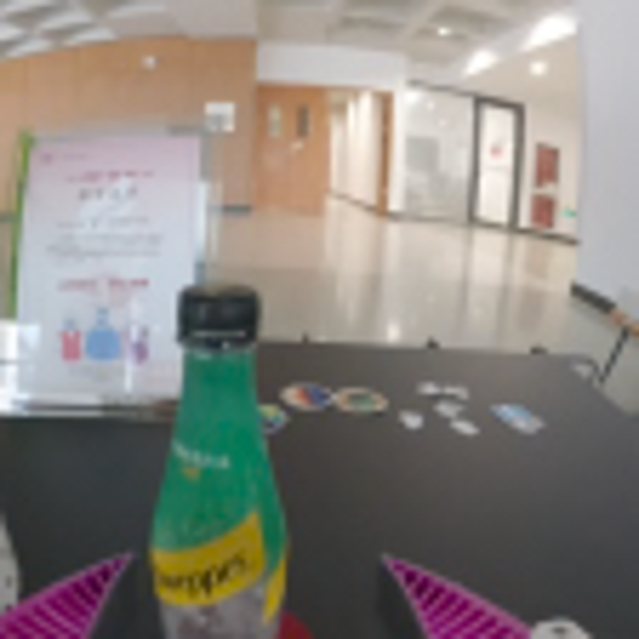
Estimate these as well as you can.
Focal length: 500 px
### Answer this for the image: the point at (430, 504) closer to the camera than the point at (584, 185)? Return a boolean.
true

### Answer this for the image: the point at (482, 219) closer to the camera than the point at (196, 25)? Return a boolean.
false

### Answer this for the image: the point at (208, 425) closer to the camera than the point at (390, 128)? Return a boolean.
true

### Estimate the camera's range to the point at (282, 48). [feet]
21.2 ft

